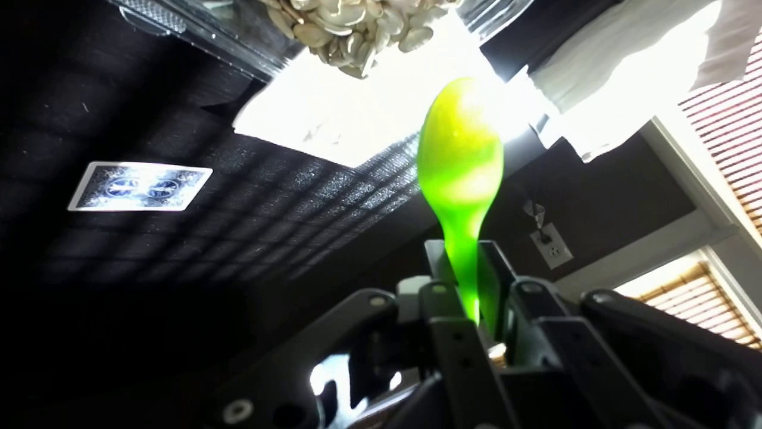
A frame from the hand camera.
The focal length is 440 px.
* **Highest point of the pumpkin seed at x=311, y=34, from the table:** 0.051 m
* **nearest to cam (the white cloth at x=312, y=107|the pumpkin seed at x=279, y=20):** the pumpkin seed
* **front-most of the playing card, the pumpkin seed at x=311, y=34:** the pumpkin seed
